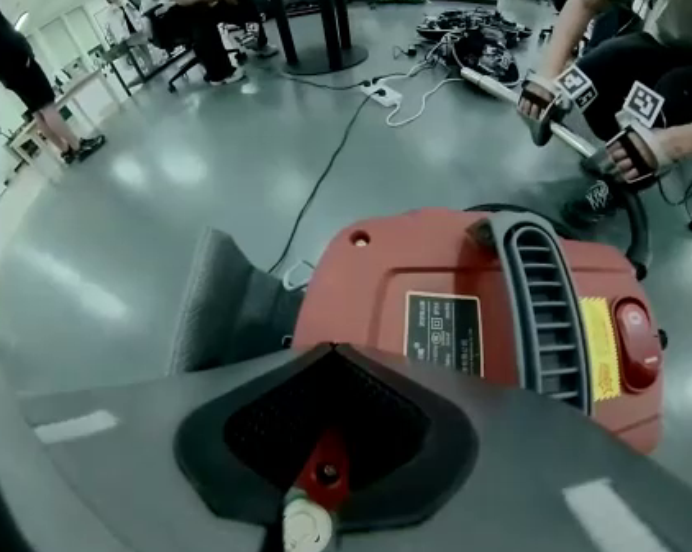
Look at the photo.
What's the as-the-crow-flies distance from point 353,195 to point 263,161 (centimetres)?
They're about 37.8 cm apart.

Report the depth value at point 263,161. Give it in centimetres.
I'd estimate 78.3 cm.

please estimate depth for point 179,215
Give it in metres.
0.730 m or so.

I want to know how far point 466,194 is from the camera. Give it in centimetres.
62.9 cm.

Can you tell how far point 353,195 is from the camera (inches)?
Roughly 26.4 in.

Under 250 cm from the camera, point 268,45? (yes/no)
yes

